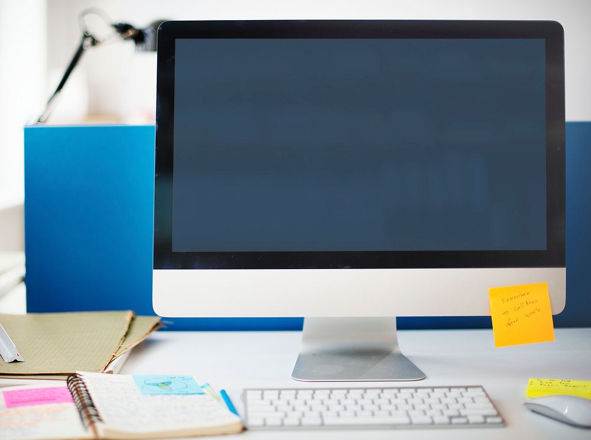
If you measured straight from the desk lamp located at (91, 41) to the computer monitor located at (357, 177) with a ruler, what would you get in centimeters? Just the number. 73.8
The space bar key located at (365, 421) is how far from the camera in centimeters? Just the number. 91.1
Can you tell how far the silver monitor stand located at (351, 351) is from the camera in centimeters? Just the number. 112.9
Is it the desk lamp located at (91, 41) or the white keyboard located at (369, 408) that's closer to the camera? white keyboard
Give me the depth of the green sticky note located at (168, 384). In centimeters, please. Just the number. 101.2
